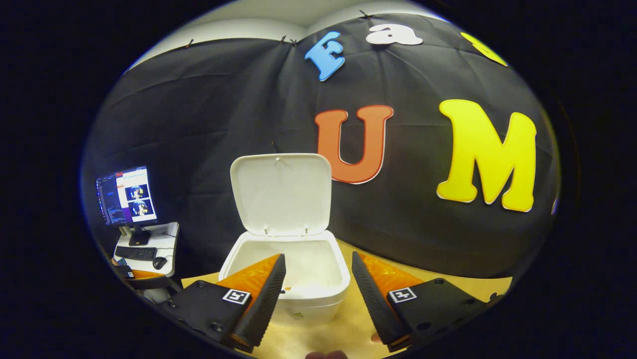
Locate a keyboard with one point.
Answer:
(135, 253)

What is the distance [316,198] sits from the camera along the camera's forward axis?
0.326 meters

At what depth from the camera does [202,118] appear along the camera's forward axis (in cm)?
63.6

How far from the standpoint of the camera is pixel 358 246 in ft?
2.048

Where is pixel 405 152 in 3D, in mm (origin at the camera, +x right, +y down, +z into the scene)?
(251, -106, 401)

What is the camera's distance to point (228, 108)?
641 mm

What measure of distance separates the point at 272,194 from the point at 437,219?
17.96 inches

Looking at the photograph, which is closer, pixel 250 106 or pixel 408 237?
pixel 408 237

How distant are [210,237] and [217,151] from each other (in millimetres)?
627

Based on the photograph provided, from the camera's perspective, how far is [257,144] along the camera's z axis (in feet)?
2.513

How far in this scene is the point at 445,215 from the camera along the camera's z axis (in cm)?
34.2

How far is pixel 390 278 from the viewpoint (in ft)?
0.277

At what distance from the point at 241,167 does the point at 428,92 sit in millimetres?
544

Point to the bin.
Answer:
(308, 279)

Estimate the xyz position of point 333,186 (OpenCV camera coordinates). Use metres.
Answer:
(0.055, 0.007, 0.623)

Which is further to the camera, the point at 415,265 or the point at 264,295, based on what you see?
the point at 415,265

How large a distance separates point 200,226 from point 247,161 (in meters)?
0.861

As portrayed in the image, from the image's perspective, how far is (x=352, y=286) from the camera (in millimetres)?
427

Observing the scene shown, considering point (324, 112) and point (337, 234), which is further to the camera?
point (337, 234)
